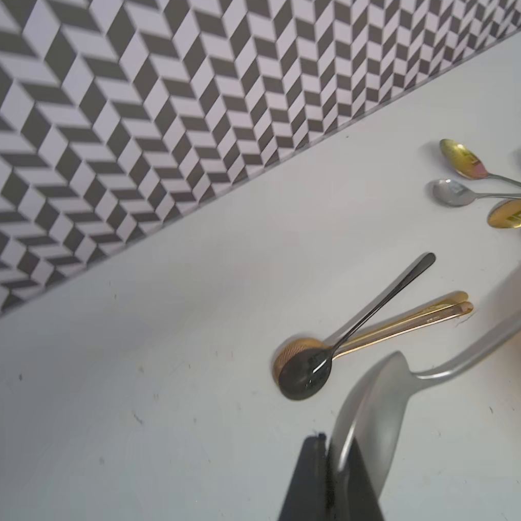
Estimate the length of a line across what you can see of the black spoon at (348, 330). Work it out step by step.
Real size ≈ 20.8 cm
Opposite edges: (284, 395), (426, 253)
Size in pixels = sqrt((426 - 284)^2 + (395 - 253)^2) = 201 px
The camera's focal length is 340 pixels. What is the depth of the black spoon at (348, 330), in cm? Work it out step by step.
Depth = focal length * real size / size in pixels = 340 * 20.8 / 201 = 35.2 cm
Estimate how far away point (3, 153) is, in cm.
30.0
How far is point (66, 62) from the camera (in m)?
0.279
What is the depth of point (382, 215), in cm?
41.9
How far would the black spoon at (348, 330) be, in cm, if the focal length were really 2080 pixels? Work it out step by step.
Depth = focal length * real size / size in pixels = 2080 * 20.8 / 201 = 215.2 cm
